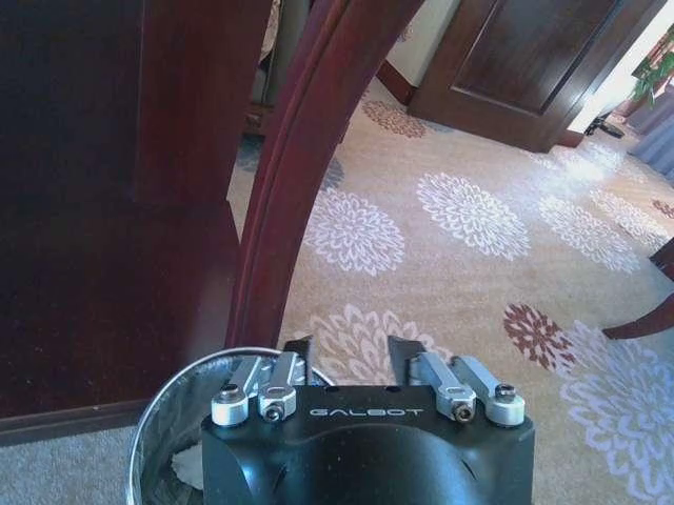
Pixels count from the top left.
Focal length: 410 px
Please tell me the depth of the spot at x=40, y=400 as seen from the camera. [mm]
around 514 mm
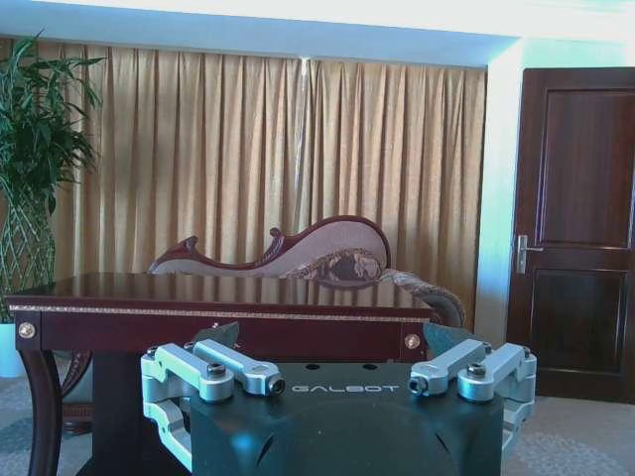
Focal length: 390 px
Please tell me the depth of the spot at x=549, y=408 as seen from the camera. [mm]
around 2250 mm
